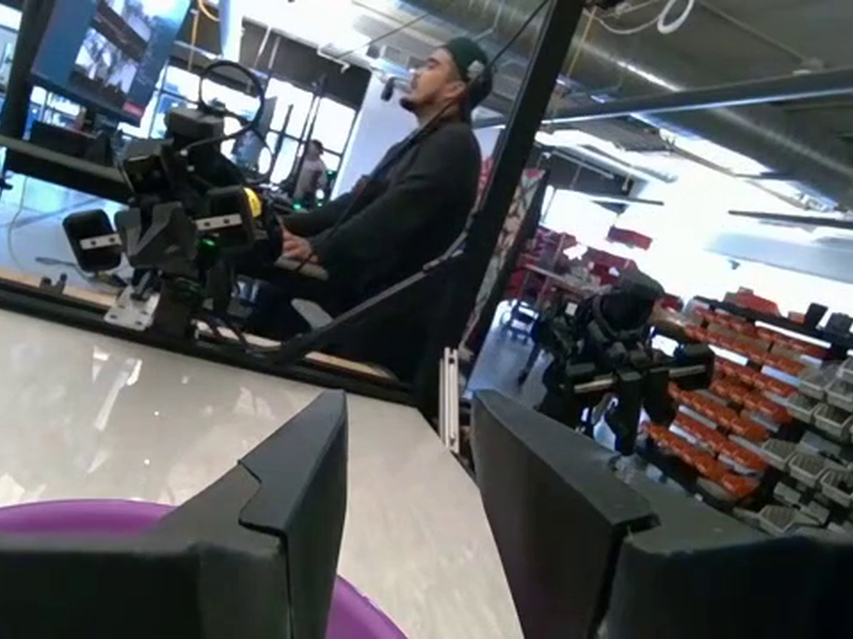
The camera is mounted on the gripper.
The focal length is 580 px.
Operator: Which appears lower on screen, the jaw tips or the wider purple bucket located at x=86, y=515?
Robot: the wider purple bucket located at x=86, y=515
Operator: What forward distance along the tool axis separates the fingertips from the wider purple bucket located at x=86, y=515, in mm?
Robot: 32 mm
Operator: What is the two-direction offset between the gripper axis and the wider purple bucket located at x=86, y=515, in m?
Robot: 0.084 m to the left, 0.047 m down
